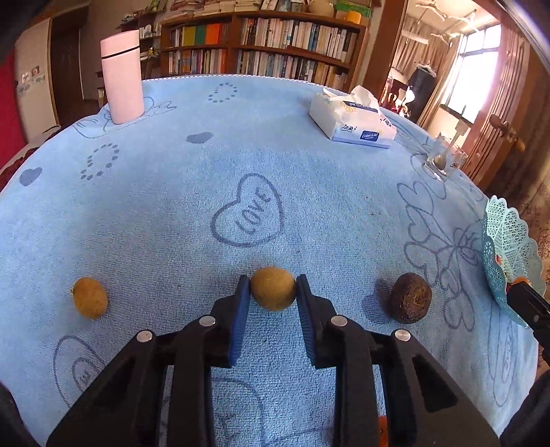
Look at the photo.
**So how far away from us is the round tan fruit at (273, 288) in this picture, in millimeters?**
Looks like 113 mm.

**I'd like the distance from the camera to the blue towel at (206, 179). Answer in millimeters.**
The blue towel at (206, 179) sits about 186 mm away.

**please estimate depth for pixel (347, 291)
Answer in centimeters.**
Roughly 14.2 cm.

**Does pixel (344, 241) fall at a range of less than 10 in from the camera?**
yep

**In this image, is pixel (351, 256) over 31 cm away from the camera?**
nope

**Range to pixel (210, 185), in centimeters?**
Approximately 18.2 cm.

